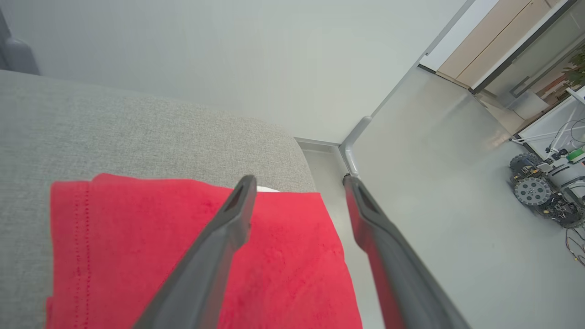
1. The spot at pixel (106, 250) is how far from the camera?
13.0 centimetres
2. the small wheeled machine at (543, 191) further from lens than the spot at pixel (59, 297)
Yes
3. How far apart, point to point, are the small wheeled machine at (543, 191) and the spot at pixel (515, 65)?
271.0 centimetres
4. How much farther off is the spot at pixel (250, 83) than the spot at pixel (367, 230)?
54.6 centimetres
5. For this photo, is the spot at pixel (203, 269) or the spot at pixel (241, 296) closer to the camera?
The spot at pixel (203, 269)
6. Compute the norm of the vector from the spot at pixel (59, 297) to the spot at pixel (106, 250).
3.1 centimetres
